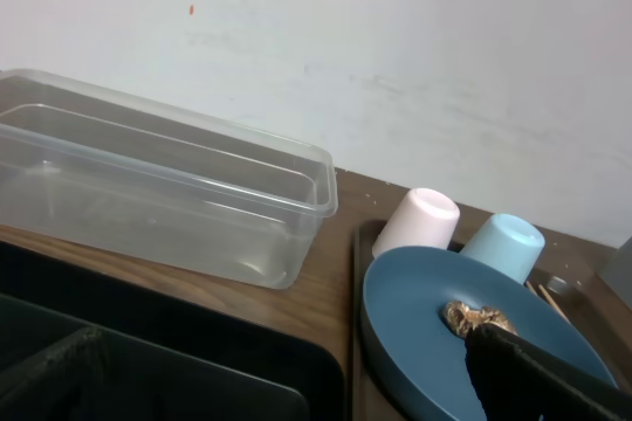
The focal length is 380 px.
How far away along the pointing direction is the black tray at pixel <2, 298> from the gripper fingertips? Measure in centimetres. Return JSON.
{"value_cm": 13.9}
What's the horizontal offset of the black tray at pixel <2, 298> from the tool tip in this view? Measure in centimetres. Return JSON. Positive means right.
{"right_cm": -20.0}
